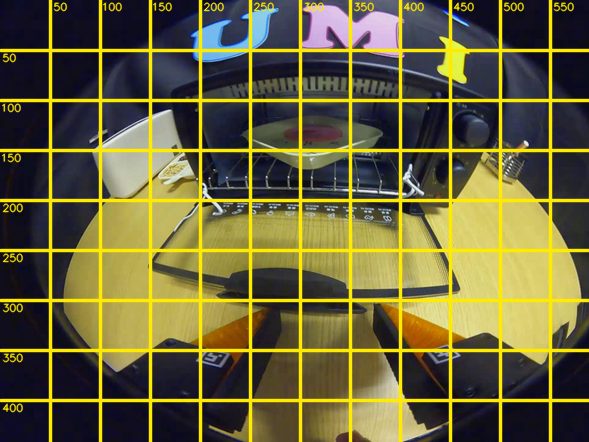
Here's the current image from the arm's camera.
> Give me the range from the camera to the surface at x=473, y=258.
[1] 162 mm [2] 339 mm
1
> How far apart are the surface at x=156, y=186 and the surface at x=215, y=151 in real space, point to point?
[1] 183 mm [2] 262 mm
2
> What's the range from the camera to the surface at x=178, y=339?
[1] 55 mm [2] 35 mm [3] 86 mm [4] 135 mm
4
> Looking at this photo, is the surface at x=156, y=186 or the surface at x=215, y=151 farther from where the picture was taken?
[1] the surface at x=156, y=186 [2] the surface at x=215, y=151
1
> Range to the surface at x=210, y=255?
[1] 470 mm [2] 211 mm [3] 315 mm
2
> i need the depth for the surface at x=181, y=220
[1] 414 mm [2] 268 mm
2
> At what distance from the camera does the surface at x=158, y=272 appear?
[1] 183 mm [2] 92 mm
1
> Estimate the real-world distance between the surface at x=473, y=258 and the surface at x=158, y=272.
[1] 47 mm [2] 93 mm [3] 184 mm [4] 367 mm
4
